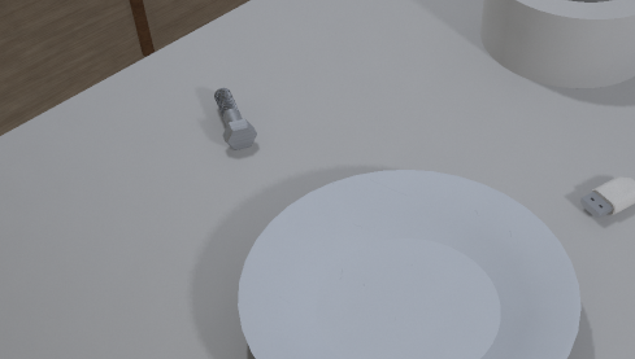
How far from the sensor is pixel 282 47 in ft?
1.737

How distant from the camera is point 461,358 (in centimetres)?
34.3

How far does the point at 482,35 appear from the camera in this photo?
52.2 cm

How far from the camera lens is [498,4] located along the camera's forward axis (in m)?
0.487

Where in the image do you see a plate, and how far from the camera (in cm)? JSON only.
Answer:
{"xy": [409, 302], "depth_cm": 36.7}

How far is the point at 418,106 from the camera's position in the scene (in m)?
0.479

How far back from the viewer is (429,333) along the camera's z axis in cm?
35.3

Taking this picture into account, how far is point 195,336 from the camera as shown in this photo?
365 mm

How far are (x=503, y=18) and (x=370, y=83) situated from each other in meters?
0.089

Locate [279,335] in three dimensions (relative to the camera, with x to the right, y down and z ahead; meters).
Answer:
(-0.016, 0.066, 0.346)

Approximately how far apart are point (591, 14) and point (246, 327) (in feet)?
0.878

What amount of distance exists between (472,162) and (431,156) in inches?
0.88

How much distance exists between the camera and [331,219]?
1.299 ft

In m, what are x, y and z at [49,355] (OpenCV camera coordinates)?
(-0.115, 0.077, 0.362)

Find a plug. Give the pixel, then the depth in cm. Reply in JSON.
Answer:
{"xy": [612, 197], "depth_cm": 40.3}

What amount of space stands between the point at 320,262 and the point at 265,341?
5.7 centimetres

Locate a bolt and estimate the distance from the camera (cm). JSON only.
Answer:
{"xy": [236, 126], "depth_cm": 44.8}
